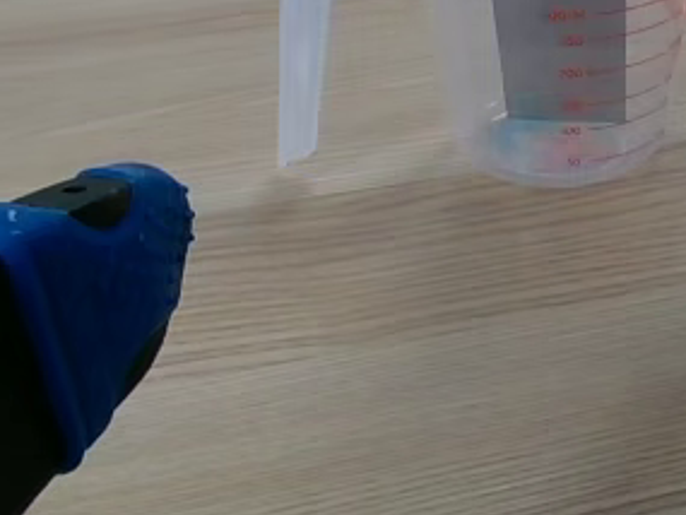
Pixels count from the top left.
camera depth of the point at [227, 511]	21.7 cm.
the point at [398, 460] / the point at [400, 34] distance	25.3 cm.
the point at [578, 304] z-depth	25.7 cm.
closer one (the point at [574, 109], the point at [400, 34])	The point at [574, 109].
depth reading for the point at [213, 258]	29.9 cm.
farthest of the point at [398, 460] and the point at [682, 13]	The point at [682, 13].
